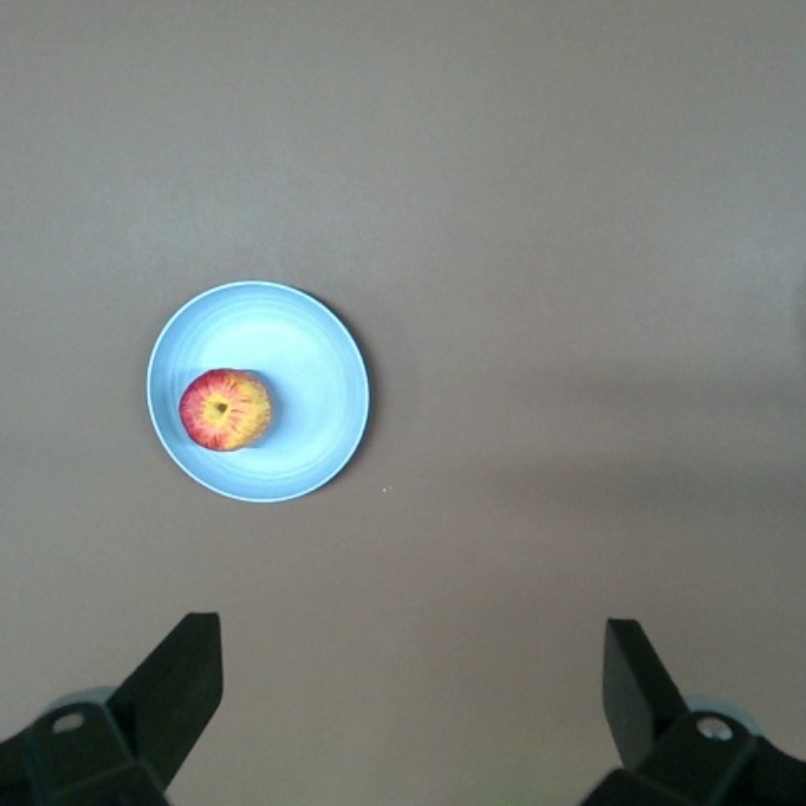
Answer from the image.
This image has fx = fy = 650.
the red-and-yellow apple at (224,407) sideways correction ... Left 18.4 cm.
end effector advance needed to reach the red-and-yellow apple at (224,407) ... 38.4 cm.
